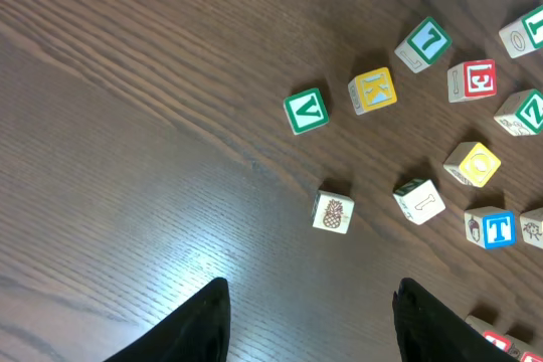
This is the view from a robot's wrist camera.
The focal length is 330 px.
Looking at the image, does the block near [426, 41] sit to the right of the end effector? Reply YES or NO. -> YES
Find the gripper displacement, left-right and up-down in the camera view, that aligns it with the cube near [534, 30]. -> right 195 mm; up 66 mm
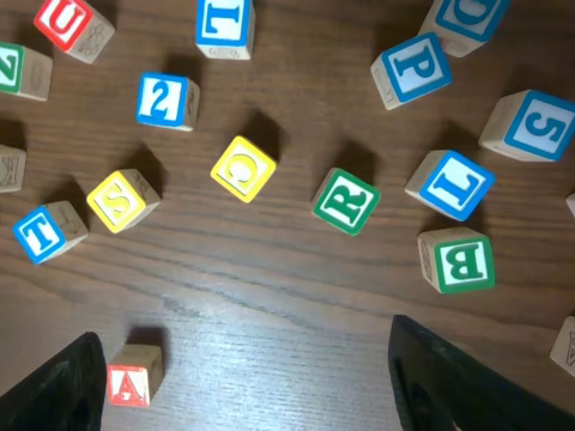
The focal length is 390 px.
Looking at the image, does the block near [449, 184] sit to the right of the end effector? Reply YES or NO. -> YES
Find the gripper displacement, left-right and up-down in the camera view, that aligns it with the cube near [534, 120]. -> right 158 mm; up 32 mm
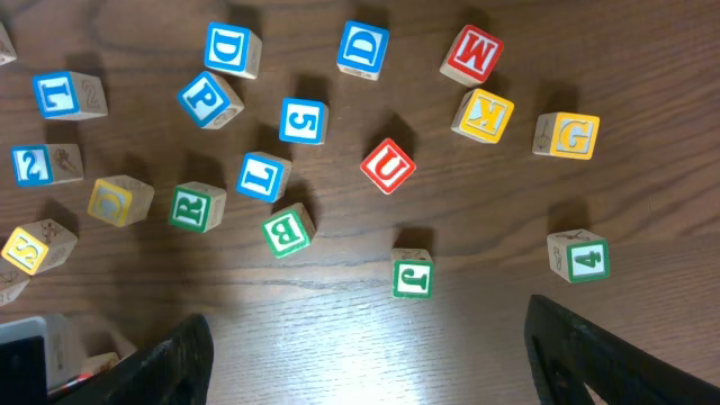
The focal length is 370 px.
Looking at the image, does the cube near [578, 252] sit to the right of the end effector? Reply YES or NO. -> YES
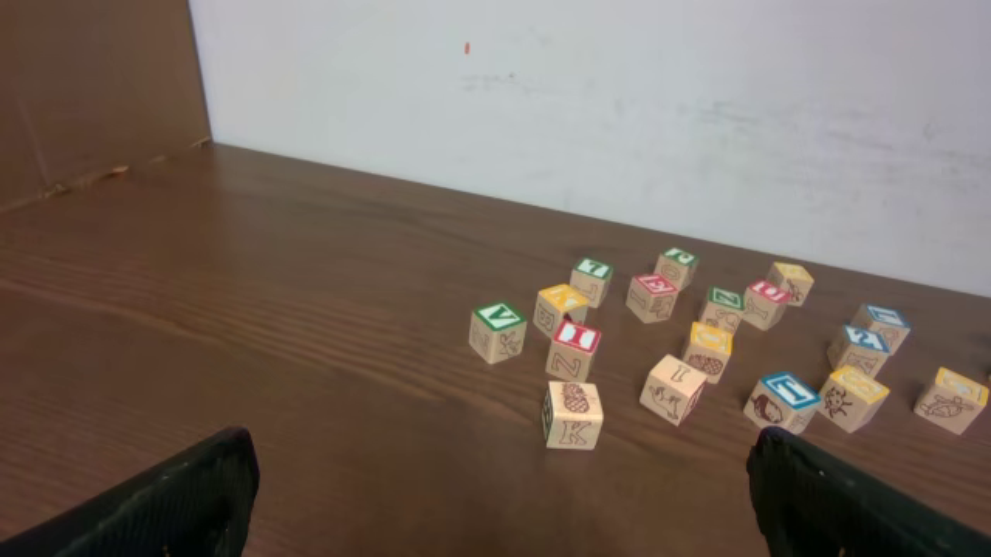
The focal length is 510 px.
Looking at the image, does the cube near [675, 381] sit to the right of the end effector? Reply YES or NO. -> YES
